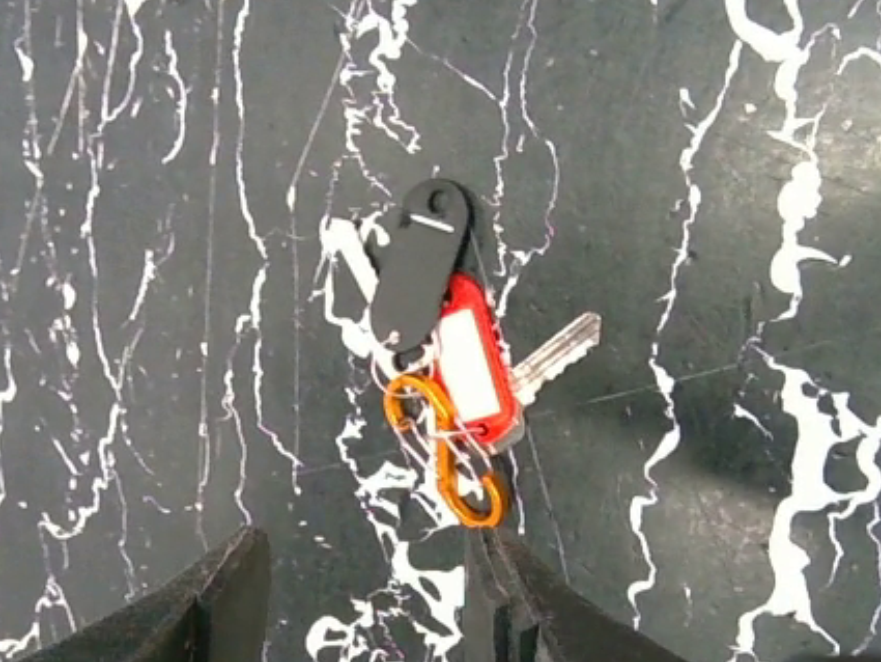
> Please estimate the real-world length of the tiny red-headed key at (471, 368), taking its longest visible dimension.
Best guess, 1.7 in.
> The tiny red-headed key at (471, 368) is how far from the camera?
9.0 in or so.
